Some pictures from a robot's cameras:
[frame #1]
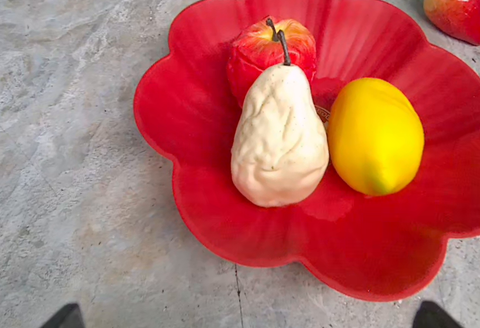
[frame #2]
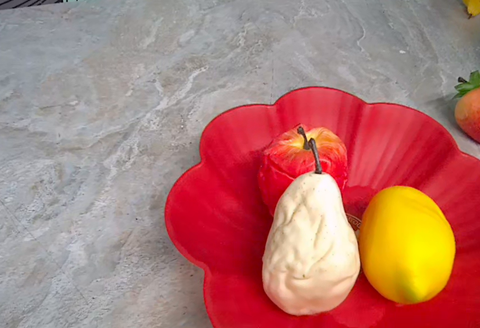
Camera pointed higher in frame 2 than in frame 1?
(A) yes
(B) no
A
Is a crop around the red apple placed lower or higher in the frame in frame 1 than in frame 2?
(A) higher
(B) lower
A
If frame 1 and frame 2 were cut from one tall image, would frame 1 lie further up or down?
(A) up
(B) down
B
